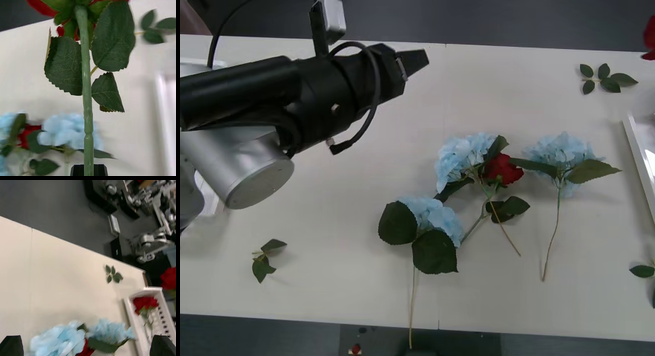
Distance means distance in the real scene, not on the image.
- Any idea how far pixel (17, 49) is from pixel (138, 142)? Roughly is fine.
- 51 centimetres
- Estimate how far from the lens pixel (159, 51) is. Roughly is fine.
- 36 centimetres
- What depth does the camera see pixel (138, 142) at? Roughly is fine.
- 33 centimetres
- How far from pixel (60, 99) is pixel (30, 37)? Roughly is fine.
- 27 centimetres
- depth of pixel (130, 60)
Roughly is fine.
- 38 centimetres
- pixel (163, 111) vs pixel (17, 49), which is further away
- pixel (17, 49)
